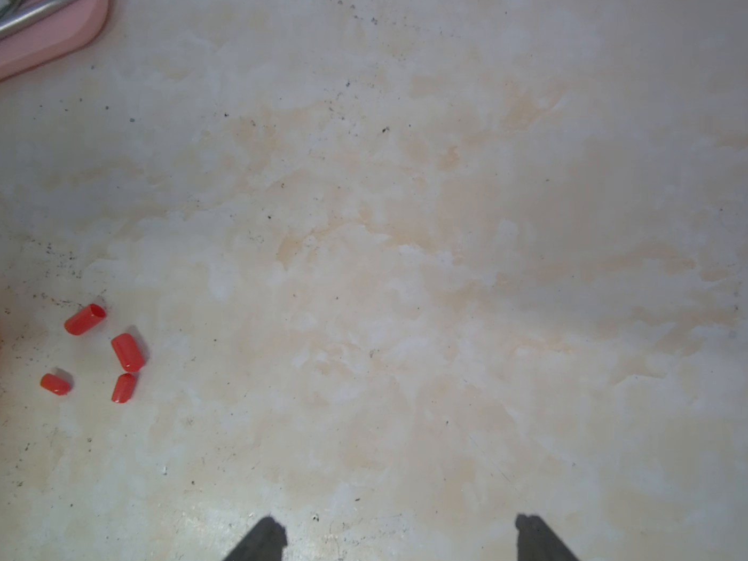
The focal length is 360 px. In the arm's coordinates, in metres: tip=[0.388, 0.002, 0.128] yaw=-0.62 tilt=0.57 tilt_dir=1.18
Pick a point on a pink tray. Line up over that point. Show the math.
Pink tray: at (69, 29)
Going straight down, the gripper lands at: (432, 426)
Gap right in the image ≈ -0.261 m
Gap up in the image ≈ 0.254 m
Image right, in the arm's axes = (cos(yaw), sin(yaw)) = (cos(-0.62), sin(-0.62)) = (0.814, -0.581)
Image up, in the arm's axes = (-sin(yaw), cos(yaw)) = (0.581, 0.814)
Move = gap right * image right + gap up * image up = -0.261 * (0.814, -0.581) + 0.254 * (0.581, 0.814) = (-0.065, 0.358) m
Target = tip + move = (0.388, 0.002) + (-0.065, 0.358) = (0.323, 0.360) m
Distance to move = sqrt((-0.065)^2 + 0.358^2) = 0.364 m
Already lined up (within 0.02 m)? 0.364 >= 0.02, so no
